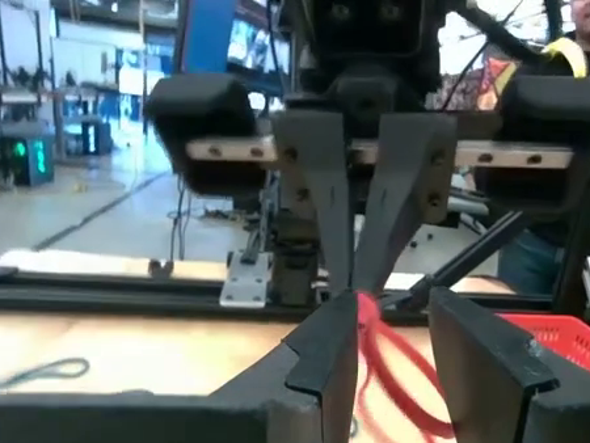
to reach the red basket at (560, 333) the gripper should move how much each direction in its frame
Answer in cm. Digits only. Count left and down and forward as positive.
[-21.2, +19.8, +30.4]
